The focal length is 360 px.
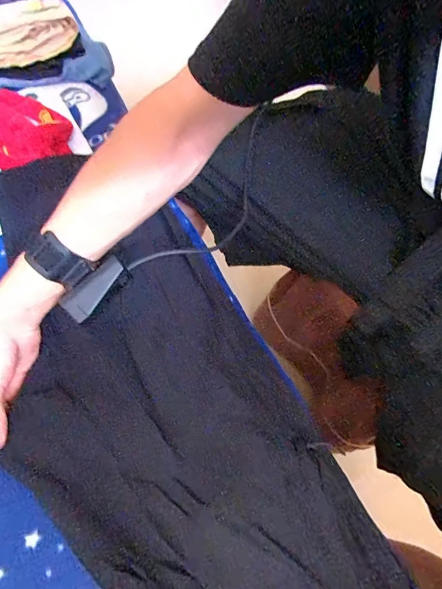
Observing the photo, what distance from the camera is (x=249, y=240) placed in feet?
1.69

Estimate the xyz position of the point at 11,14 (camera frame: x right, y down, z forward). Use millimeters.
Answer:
(-323, -429, 533)

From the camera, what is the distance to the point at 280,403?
43.2 cm

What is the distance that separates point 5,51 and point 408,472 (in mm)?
822

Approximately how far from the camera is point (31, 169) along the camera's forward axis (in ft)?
1.50

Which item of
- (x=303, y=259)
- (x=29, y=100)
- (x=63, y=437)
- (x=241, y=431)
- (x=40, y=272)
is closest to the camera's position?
(x=40, y=272)

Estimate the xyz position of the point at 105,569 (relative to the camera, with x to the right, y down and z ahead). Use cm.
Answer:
(-10.3, 24.4, 31.0)

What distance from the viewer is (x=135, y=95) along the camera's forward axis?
0.80m

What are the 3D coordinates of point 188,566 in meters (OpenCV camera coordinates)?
(-0.031, 0.250, 0.324)

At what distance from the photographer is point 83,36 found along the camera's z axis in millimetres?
593

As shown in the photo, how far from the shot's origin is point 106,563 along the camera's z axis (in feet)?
1.02

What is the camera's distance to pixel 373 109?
0.36m

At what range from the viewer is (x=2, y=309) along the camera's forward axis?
0.32 meters

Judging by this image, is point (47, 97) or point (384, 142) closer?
point (384, 142)

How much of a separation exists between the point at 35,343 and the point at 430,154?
1.328 feet

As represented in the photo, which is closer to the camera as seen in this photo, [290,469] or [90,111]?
[290,469]

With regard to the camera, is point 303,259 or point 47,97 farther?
point 47,97

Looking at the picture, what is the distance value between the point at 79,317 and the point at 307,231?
0.949ft

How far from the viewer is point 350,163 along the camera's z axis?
1.300 ft

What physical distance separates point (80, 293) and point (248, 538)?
0.938ft

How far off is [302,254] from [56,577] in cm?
43.6

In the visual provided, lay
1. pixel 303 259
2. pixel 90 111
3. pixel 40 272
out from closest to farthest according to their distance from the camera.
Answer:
1. pixel 40 272
2. pixel 303 259
3. pixel 90 111

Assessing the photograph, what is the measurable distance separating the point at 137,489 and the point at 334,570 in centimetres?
19.6
